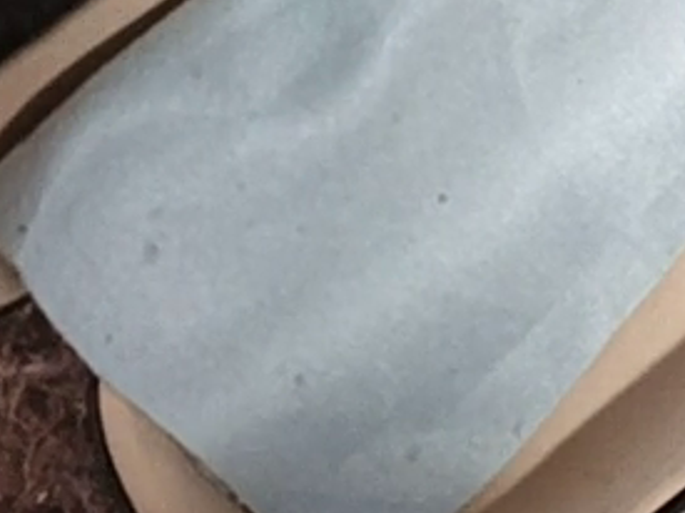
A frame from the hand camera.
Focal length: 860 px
### Could you estimate how far the light blue cloth at <491, 118> is from the camera? Roughly is fine. Reply in plain English.
The depth at the light blue cloth at <491, 118> is 9 centimetres.

### How far away does the spot at pixel <168, 31> sit from the point where this was shot? Roughly is fine. Reply in plain English.
The spot at pixel <168, 31> sits 7 centimetres from the camera.

### How much distance separates the camera from the spot at pixel <514, 402>? Roughly is fine. Reply in plain English.
Seen from the camera, the spot at pixel <514, 402> lies at a depth of 9 centimetres.

### Check whether the distance from the camera to the spot at pixel <215, 68> exceeds 5 centimetres.
Yes.

